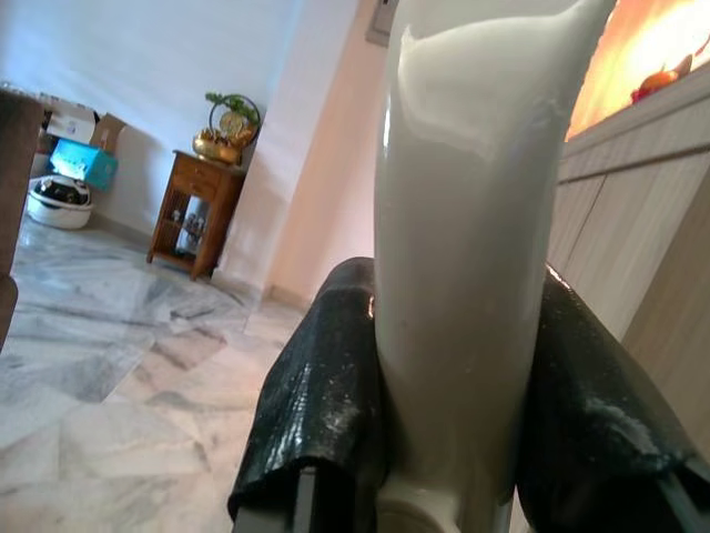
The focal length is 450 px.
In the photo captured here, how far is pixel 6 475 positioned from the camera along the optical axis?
3.000 feet

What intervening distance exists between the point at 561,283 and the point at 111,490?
3.836 feet

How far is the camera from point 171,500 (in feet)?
3.265

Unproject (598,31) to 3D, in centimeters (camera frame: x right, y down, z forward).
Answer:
(3.4, -3.3, 6.4)

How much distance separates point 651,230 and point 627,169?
8.71 inches

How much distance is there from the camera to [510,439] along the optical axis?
61 mm

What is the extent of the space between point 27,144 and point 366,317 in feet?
3.444

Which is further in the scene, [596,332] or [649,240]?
[649,240]

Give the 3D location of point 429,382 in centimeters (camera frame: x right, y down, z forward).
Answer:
(0.9, 1.6, 5.8)

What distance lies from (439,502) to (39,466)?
1.205 metres

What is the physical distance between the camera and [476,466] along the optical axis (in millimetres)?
61

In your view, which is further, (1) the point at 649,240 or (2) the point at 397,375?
(1) the point at 649,240

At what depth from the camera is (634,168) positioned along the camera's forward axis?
90.0cm

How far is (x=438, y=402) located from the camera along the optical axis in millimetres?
58

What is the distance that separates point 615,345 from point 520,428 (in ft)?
0.055

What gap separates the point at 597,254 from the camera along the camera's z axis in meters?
0.909

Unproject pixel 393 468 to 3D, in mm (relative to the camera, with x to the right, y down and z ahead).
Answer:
(5, 28, 62)

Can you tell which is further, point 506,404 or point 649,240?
point 649,240

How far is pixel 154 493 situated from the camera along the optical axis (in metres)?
0.996

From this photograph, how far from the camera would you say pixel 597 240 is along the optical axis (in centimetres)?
93.6
